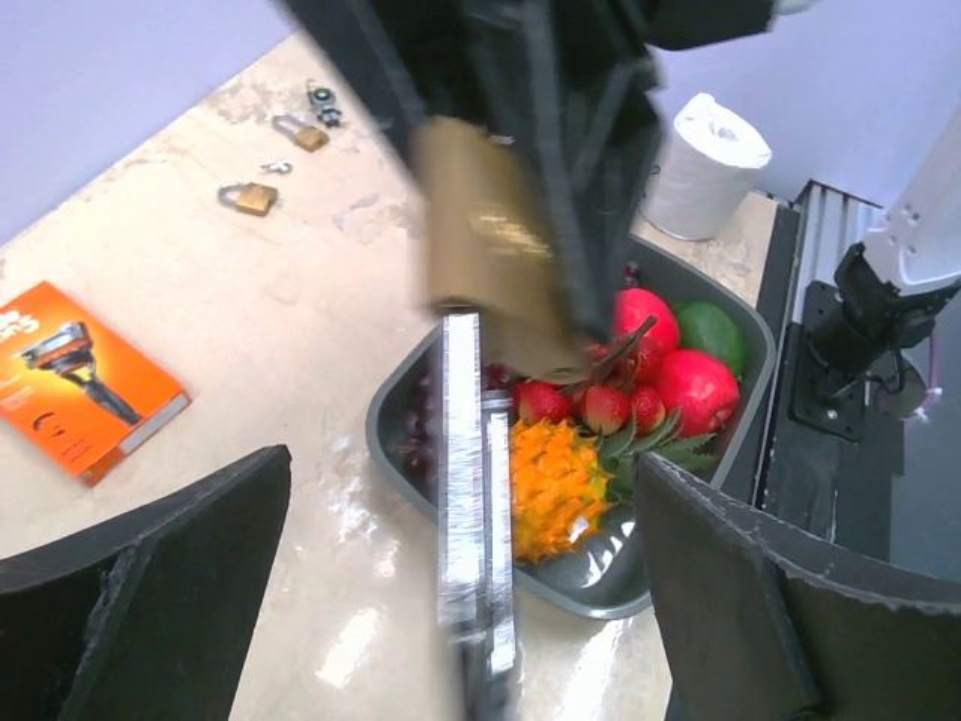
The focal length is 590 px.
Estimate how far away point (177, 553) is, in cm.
9.4
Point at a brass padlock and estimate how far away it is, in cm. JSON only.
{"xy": [311, 138], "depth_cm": 68.6}
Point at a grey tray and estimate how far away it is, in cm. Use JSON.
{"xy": [598, 582], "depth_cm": 44.9}
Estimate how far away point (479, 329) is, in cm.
12.7
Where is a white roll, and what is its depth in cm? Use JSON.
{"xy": [715, 156], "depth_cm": 60.4}
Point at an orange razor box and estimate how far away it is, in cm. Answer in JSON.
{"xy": [81, 391], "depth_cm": 46.1}
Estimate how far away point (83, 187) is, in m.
0.61
